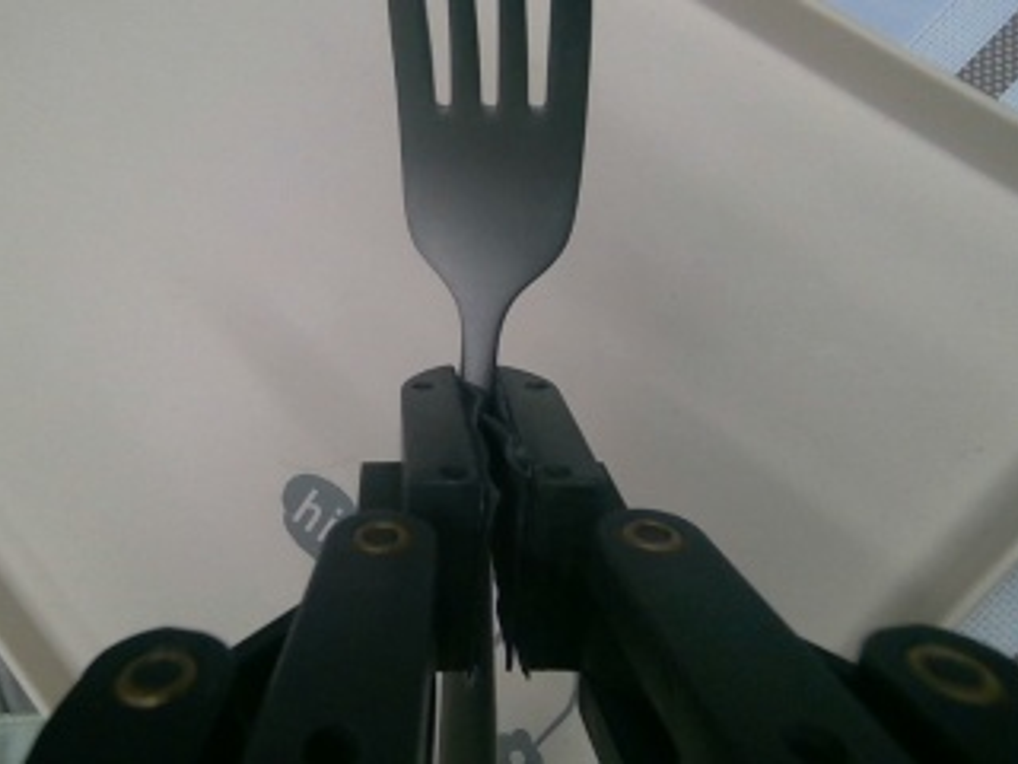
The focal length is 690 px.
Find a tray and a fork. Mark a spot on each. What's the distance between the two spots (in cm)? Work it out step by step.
Tray: pixel (62, 319), depth ≈ 21.5 cm
Fork: pixel (494, 176), depth ≈ 9.8 cm
Difference in the image plane ≈ 12.1 cm
Depth difference = 21.5 - 9.8 = 11.7 cm
Distance = sqrt(difference in the image plane^2 + depth difference^2) = sqrt(12.1^2 + 11.7^2) = 16.8 cm
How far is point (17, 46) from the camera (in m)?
0.242
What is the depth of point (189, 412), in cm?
20.0
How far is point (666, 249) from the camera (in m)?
0.180
